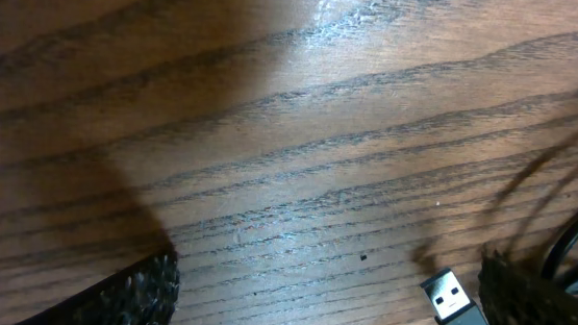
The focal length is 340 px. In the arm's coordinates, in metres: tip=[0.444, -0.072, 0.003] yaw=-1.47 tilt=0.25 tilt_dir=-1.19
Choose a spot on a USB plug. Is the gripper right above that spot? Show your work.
USB plug: at (459, 319)
Going straight down, the gripper lands at: (320, 244)
Gap right in the image ≈ 0.054 m
Gap up in the image ≈ -0.043 m
Image right, in the arm's axes = (cos(yaw), sin(yaw)) = (cos(-1.47), sin(-1.47)) = (0.101, -0.995)
Image up, in the arm's axes = (-sin(yaw), cos(yaw)) = (0.995, 0.101)
Move = gap right * image right + gap up * image up = 0.054 * (0.101, -0.995) + (-0.043) * (0.995, 0.101) = (-0.037, -0.058) m
Goal = tip + move = (0.444, -0.072) + (-0.037, -0.058) = (0.407, -0.130) m
Distance to move = sqrt((-0.037)^2 + (-0.058)^2) = 0.069 m
Lined up (within 0.02 m)? 0.069 >= 0.02, so no
